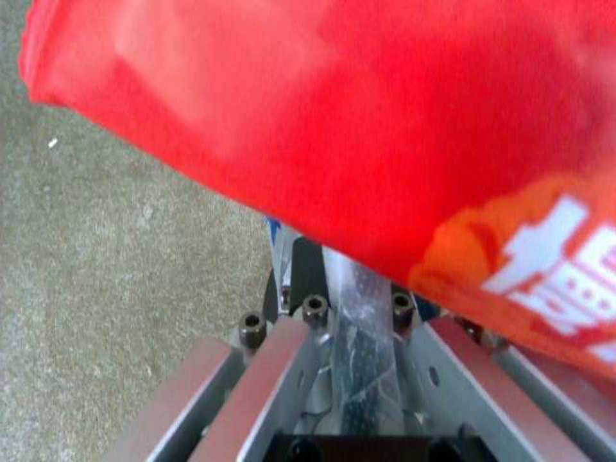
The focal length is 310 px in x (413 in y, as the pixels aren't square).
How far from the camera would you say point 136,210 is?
41.8 centimetres
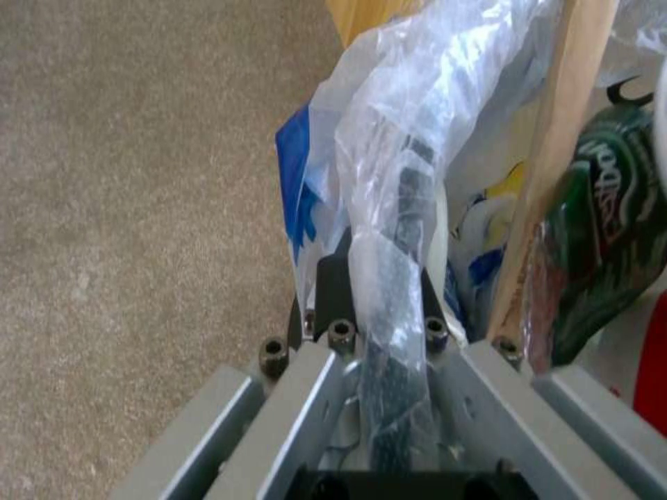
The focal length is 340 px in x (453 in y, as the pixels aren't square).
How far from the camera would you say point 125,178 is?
43.1 centimetres
